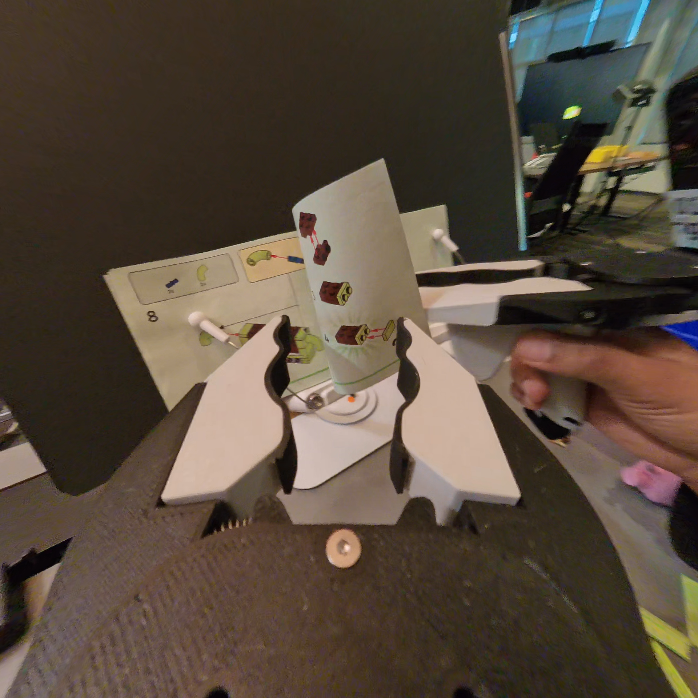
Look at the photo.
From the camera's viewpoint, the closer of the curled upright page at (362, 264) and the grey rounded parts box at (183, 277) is the curled upright page.
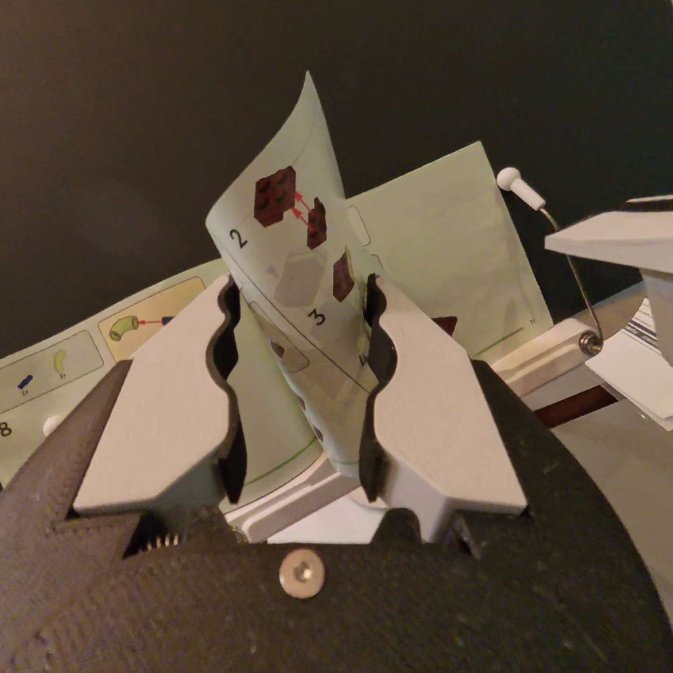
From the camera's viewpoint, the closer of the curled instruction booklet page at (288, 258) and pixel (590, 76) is the curled instruction booklet page at (288, 258).
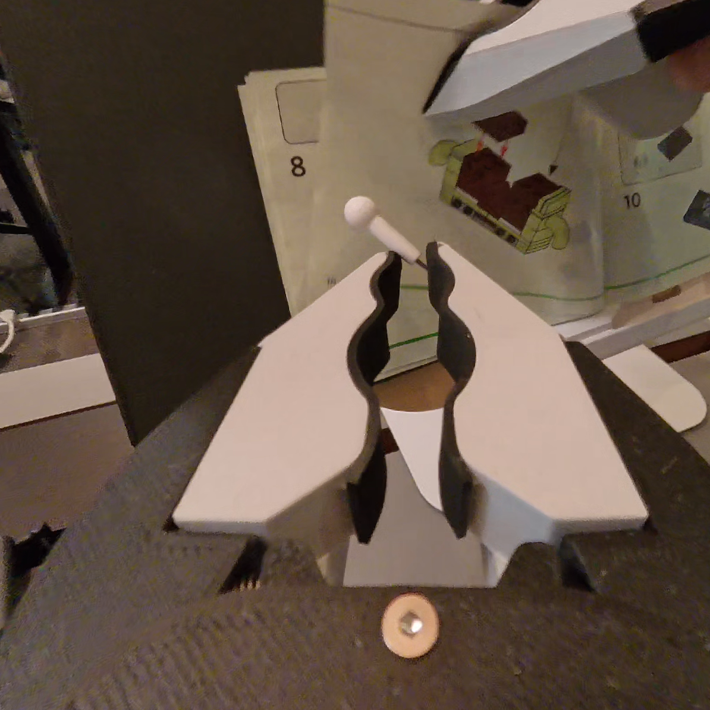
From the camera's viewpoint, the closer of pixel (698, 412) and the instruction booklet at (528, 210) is the instruction booklet at (528, 210).
